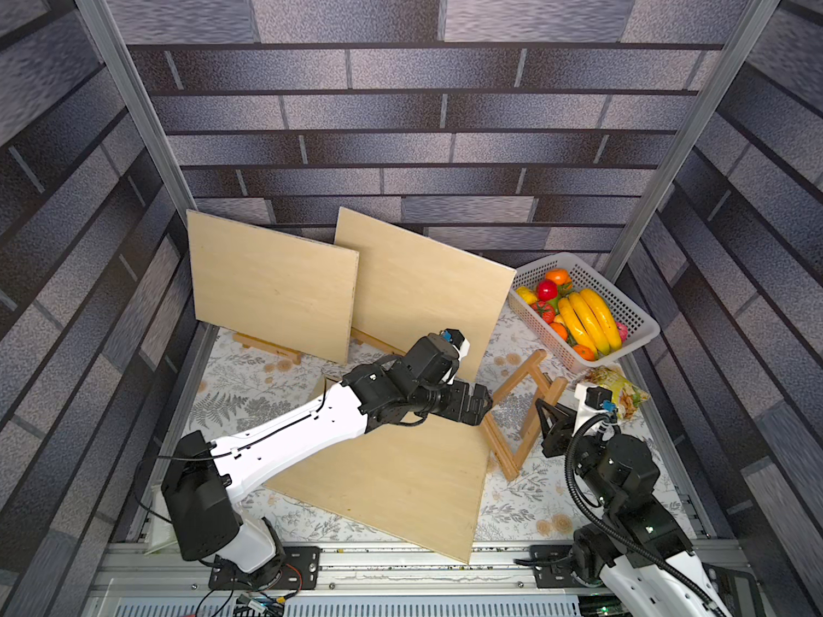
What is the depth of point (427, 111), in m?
0.882
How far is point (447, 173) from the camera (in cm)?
99.8
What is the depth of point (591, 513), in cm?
53.4
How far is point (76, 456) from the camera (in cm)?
69.5
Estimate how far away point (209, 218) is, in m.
0.929
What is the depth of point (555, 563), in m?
0.758
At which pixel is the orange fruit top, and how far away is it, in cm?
(560, 276), 113.0 cm
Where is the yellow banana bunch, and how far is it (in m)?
(587, 315), 1.035 m
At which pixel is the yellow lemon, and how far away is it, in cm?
(524, 291), 112.5 cm
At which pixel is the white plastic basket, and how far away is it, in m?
(577, 312), 1.053 m
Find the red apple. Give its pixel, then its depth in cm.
(547, 288), 107.1 cm
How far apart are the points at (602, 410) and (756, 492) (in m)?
0.409
